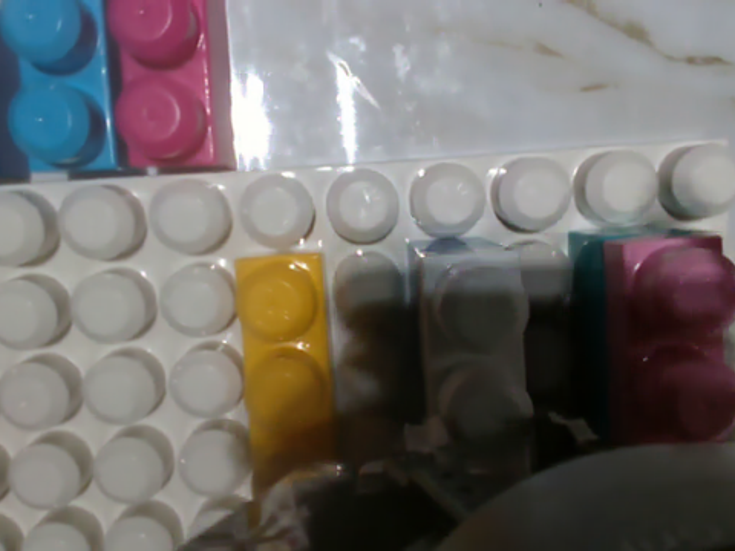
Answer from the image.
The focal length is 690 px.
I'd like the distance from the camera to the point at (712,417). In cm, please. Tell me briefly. Estimated at 19.8 cm.
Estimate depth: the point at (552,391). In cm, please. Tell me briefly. Approximately 23.4 cm.
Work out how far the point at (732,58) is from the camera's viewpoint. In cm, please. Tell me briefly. Roughly 28.7 cm.
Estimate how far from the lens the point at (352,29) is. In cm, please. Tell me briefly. Looks like 28.1 cm.
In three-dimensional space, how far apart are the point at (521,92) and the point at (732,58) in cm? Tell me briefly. It comes to 8.8 cm.
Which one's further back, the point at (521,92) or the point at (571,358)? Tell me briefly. That's the point at (521,92).
